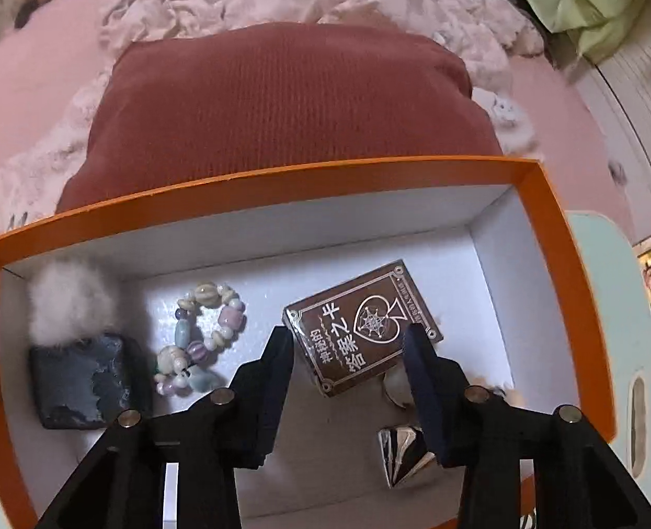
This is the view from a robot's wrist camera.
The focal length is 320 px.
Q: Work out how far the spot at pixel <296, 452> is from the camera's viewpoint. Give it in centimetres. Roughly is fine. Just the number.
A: 11
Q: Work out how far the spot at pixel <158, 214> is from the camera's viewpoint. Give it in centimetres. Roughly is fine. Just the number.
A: 9
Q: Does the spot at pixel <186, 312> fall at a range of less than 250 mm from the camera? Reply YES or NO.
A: YES
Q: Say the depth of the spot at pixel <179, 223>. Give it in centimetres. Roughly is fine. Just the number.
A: 10
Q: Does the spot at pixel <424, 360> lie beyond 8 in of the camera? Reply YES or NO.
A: NO
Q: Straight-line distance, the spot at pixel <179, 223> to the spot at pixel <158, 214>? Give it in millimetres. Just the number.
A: 9
